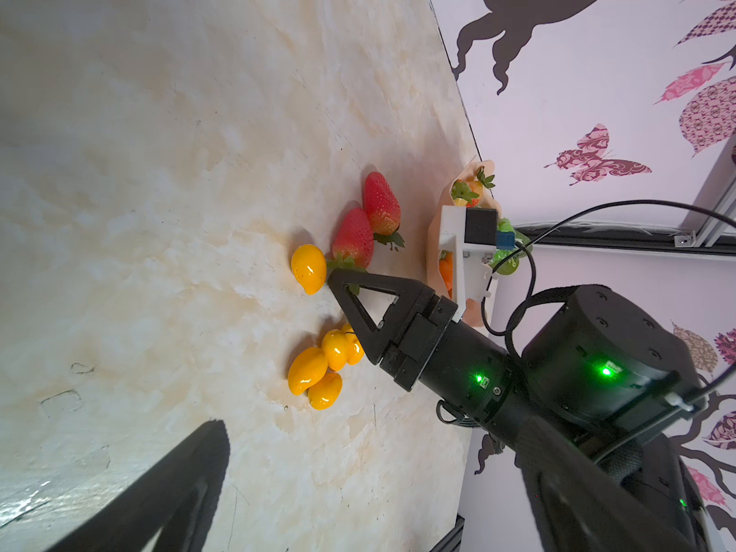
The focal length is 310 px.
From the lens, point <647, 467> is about 0.195 m away.
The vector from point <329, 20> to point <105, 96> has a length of 0.183 m.
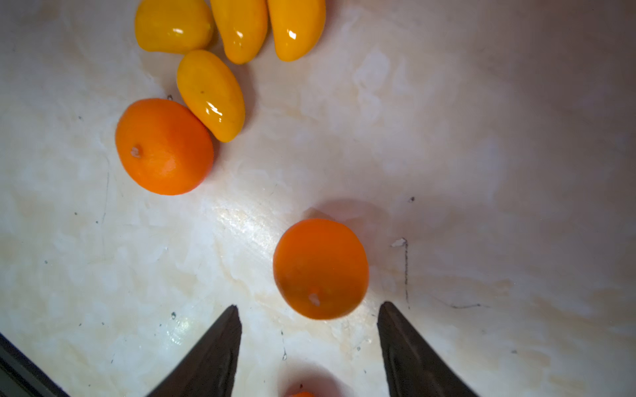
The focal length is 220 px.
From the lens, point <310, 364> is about 0.128 m away.
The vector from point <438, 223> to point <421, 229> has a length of 0.008 m.
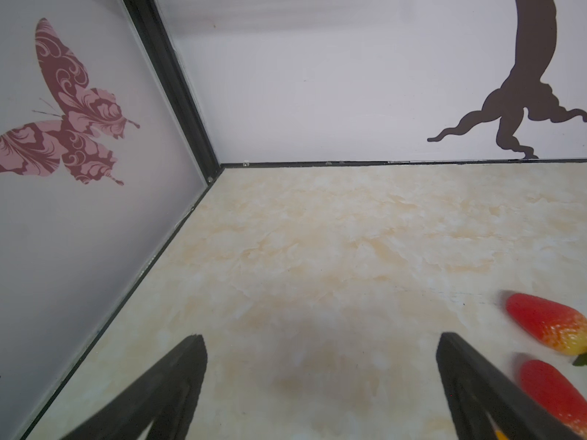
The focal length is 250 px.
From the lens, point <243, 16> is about 0.399 m away.
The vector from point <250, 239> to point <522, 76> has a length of 0.493 m.
